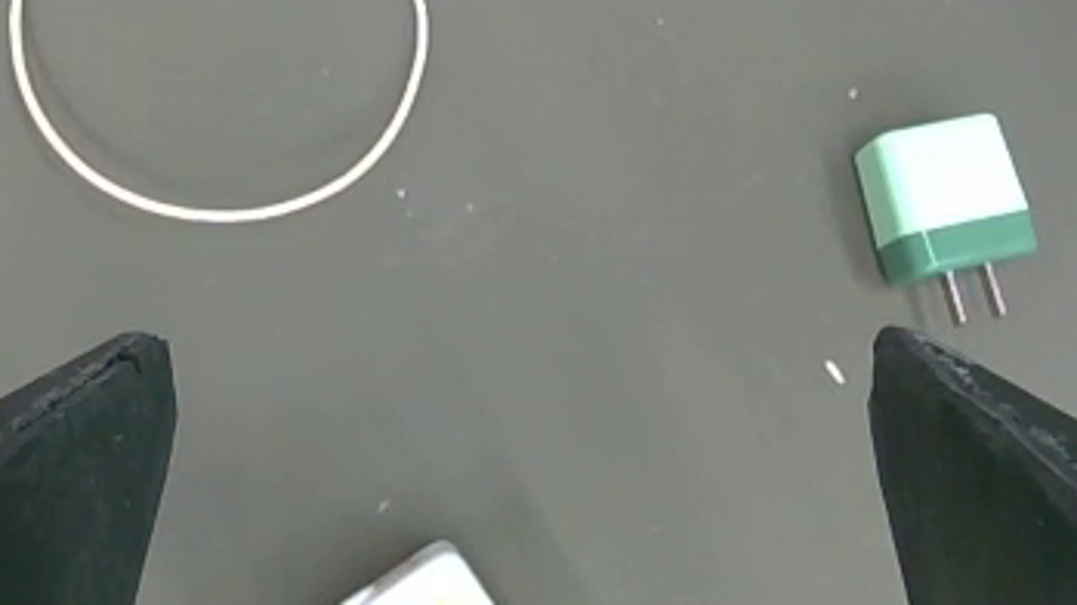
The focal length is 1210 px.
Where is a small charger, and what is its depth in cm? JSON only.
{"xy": [948, 205], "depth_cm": 35.6}
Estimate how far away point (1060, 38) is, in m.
0.399
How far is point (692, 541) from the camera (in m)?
0.356
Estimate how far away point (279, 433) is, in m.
0.353
